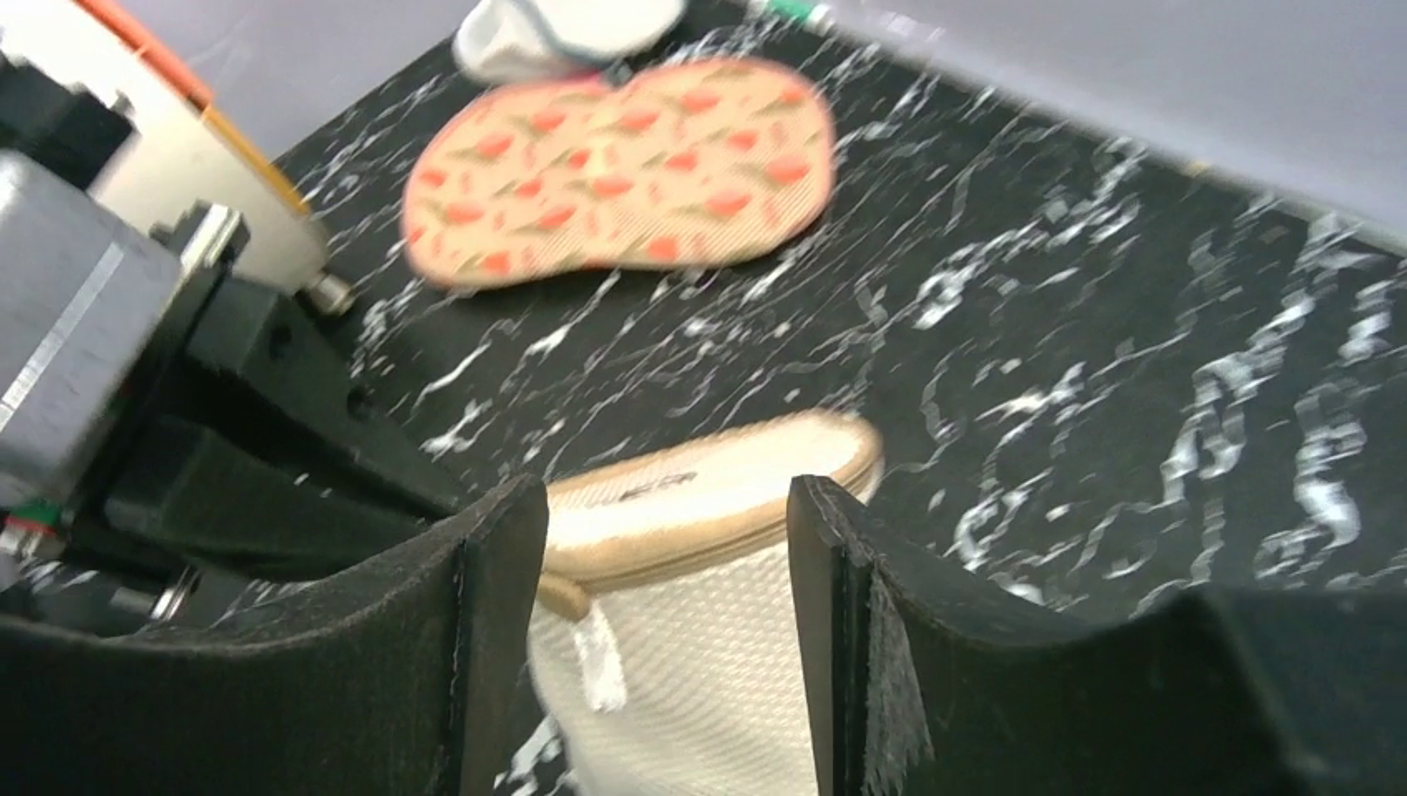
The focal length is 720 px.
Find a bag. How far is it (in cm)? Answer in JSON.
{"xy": [525, 40], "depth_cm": 56.1}
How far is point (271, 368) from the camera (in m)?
0.16
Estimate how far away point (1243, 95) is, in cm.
43.3
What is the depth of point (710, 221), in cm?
47.4
